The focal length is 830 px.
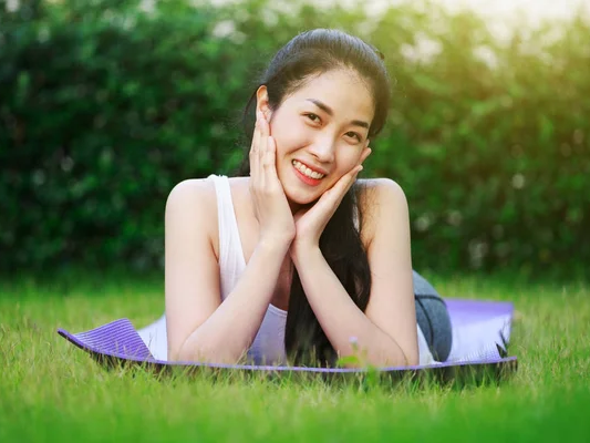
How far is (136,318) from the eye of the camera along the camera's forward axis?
526 cm

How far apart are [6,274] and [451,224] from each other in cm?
400

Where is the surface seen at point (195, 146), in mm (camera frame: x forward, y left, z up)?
(7285, 874, 656)

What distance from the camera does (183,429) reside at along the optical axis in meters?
2.16

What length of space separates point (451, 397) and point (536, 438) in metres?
0.58

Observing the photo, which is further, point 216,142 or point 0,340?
point 216,142

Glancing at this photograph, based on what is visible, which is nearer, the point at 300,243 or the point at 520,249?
the point at 300,243

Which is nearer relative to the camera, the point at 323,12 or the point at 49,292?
the point at 49,292

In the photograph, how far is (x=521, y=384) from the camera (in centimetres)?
283

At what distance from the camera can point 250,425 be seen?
86.5 inches

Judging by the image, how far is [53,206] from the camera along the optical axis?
23.9ft

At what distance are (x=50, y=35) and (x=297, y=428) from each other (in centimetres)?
575

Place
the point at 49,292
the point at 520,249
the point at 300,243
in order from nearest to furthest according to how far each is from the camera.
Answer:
the point at 300,243, the point at 49,292, the point at 520,249

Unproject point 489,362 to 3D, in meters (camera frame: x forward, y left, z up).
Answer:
(2.82, -0.66, -0.48)

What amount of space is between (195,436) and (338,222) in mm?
1523

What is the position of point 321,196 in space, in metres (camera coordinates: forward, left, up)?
(3.25, -0.10, 0.10)

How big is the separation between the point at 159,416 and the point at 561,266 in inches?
230

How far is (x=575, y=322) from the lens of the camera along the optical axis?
4.60 m

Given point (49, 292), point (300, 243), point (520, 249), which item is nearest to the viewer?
point (300, 243)

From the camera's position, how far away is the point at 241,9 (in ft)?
24.7

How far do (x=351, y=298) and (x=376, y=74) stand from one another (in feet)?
2.91

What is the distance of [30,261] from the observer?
7.40 meters

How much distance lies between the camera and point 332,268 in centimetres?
337
